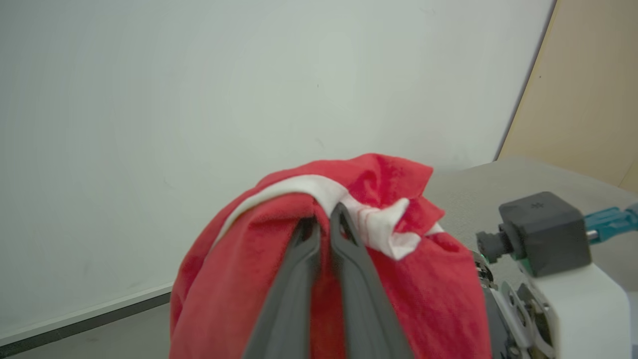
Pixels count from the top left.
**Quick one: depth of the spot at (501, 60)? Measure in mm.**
1096 mm.

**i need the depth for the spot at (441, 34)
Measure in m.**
0.835 m.

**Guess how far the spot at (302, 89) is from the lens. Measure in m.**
0.658 m.

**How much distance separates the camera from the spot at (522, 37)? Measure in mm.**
1105 mm.

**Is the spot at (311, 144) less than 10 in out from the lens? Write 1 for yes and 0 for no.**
0

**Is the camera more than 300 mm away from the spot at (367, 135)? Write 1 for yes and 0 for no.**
1

